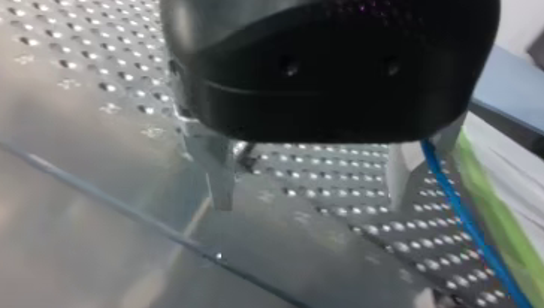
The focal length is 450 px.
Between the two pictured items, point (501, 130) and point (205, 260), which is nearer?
point (205, 260)

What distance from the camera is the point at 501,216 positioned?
0.380 meters

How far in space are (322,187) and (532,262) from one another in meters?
0.194

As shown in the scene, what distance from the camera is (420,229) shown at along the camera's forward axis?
0.894 ft

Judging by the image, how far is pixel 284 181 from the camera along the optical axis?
0.231 metres

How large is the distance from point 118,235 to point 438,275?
0.553ft

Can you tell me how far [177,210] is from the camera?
0.560 feet

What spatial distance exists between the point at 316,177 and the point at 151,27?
15.1cm

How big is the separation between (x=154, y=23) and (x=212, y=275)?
0.708 feet

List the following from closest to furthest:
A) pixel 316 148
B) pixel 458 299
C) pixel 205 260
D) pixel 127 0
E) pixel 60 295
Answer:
pixel 60 295 < pixel 205 260 < pixel 458 299 < pixel 316 148 < pixel 127 0

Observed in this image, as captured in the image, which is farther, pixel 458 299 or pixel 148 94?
pixel 148 94

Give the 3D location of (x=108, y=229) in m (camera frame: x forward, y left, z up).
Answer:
(0.146, 0.052, -0.024)

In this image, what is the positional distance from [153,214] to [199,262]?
2.5cm

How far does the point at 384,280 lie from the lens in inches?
8.12

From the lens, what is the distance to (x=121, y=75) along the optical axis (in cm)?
23.5

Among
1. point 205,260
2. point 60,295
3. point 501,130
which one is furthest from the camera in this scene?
point 501,130

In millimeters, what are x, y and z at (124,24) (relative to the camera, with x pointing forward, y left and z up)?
(287, 91, 79)

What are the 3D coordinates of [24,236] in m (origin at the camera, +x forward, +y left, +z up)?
(0.127, 0.069, -0.023)

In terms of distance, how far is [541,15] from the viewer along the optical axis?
1361mm

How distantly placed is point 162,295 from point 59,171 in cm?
5.7

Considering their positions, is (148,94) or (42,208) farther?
(148,94)

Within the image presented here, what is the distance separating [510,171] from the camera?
595mm

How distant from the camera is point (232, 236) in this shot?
0.574ft
